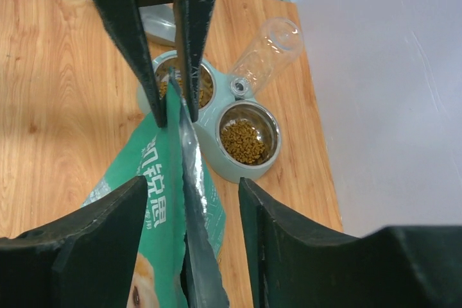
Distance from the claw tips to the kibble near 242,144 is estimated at 40 cm.
